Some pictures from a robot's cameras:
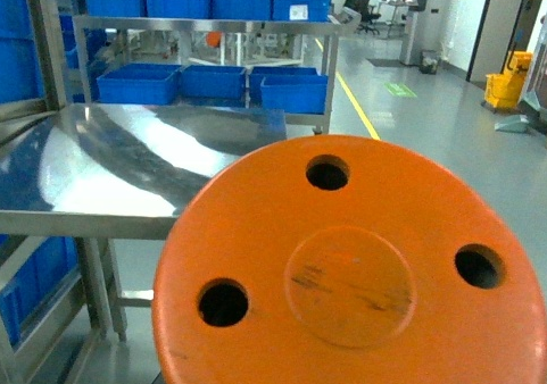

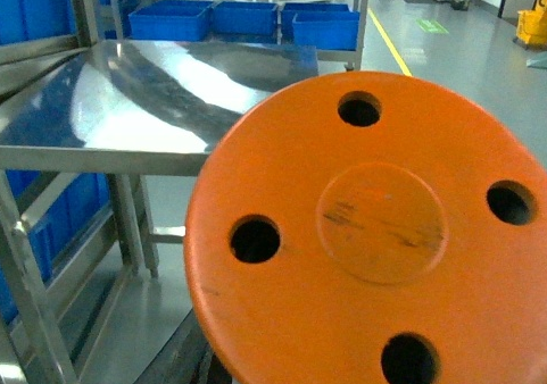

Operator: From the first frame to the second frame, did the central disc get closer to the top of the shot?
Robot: Yes.
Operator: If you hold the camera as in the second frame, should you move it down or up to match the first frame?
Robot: Up.
